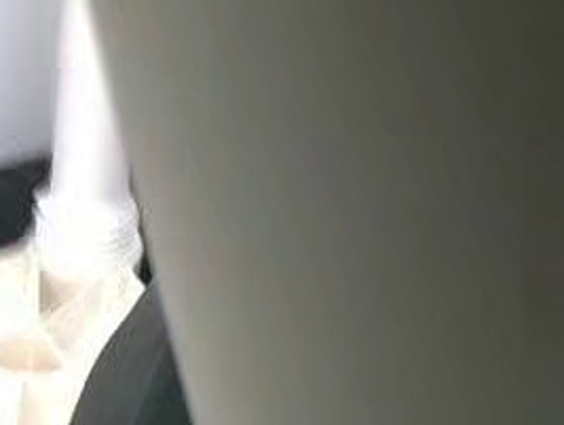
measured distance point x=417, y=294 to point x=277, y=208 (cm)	1
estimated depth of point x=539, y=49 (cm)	4
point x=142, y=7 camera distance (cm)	5
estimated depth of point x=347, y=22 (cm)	4
